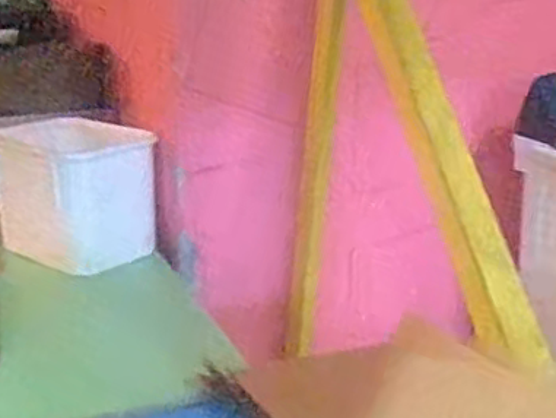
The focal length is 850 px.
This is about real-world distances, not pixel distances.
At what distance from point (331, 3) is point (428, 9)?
303 mm

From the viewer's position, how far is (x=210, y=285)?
1.42 meters

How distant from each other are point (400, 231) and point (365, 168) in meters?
0.13

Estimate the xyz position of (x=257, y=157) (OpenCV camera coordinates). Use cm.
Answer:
(-3.4, -8.7, 142.4)

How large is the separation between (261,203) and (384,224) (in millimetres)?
212

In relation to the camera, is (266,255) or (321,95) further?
(266,255)

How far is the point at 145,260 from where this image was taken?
1392 mm

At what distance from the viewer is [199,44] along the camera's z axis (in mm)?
1380

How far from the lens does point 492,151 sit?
1585mm

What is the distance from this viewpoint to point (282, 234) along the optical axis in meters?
1.47

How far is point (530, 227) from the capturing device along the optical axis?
1.39 metres

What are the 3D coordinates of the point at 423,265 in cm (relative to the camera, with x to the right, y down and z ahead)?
(24.8, 9.5, 146.1)

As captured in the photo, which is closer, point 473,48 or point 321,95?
point 321,95

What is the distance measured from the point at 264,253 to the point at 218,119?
248mm

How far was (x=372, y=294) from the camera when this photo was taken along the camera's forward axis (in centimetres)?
146.0

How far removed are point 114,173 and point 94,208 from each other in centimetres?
6.4

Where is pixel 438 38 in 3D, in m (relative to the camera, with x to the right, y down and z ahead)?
(0.283, -0.300, 1.501)

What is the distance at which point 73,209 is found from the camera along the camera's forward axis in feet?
4.33

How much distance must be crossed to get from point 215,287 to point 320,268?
0.18 metres

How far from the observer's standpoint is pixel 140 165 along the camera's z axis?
1375 millimetres

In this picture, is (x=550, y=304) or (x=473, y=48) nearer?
(x=550, y=304)
